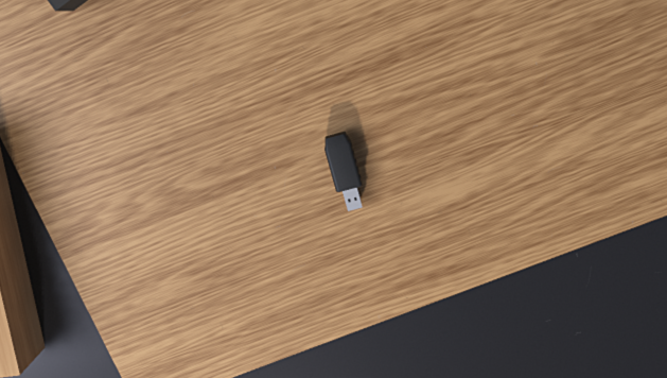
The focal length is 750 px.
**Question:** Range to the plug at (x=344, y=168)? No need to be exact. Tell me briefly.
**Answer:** The camera is 396 mm from the plug at (x=344, y=168).

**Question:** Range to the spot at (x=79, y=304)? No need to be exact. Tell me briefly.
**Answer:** The camera is 432 mm from the spot at (x=79, y=304).

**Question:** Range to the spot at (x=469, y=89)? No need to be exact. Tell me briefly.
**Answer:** The camera is 397 mm from the spot at (x=469, y=89).

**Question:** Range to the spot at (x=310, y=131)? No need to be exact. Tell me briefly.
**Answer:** The camera is 404 mm from the spot at (x=310, y=131).

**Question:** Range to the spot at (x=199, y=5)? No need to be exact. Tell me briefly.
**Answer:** The camera is 390 mm from the spot at (x=199, y=5).

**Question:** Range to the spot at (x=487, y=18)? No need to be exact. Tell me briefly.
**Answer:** The camera is 388 mm from the spot at (x=487, y=18).

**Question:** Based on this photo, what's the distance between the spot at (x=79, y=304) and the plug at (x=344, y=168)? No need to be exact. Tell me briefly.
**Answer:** About 174 mm, straight-line.

